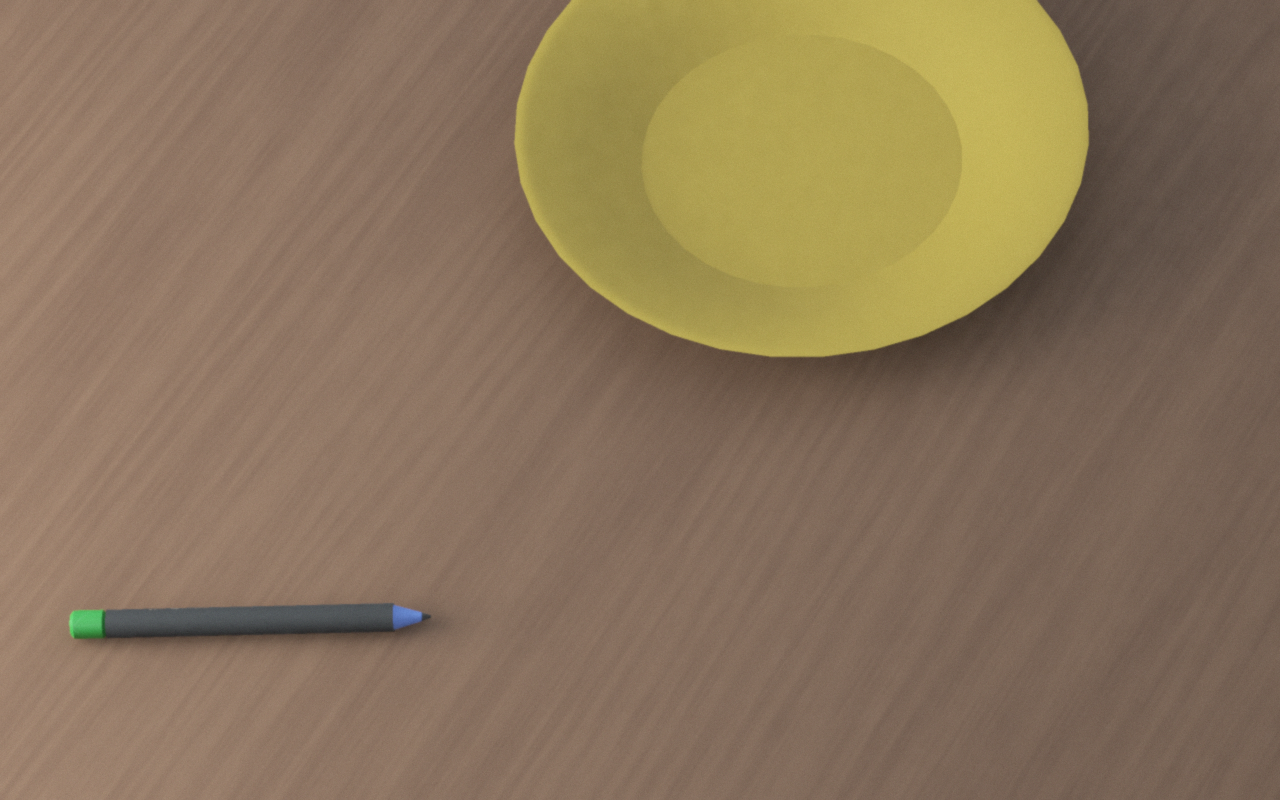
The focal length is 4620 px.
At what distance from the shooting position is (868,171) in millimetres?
1386

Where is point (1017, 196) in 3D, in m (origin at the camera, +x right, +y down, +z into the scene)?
(0.112, -0.060, 1.367)

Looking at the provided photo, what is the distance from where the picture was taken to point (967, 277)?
1347 millimetres

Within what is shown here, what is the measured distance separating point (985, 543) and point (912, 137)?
0.476 feet

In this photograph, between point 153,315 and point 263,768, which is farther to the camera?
point 153,315

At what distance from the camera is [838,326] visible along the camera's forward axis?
134.0 centimetres

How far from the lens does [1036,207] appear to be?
4.459 ft

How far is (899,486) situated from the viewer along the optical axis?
132.5 cm

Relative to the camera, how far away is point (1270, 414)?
133.4 centimetres

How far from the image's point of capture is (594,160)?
1385 millimetres

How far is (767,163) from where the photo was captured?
4.559ft

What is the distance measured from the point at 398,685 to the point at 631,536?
8.1 cm

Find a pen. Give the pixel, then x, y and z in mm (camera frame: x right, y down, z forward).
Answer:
(241, 620), at (-112, 62, 1299)

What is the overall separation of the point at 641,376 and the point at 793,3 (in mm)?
142

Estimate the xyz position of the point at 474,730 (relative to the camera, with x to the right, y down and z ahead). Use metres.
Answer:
(-0.046, 0.092, 1.284)

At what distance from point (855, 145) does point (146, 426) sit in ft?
0.752

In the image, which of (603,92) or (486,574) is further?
(603,92)

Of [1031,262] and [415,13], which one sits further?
[415,13]
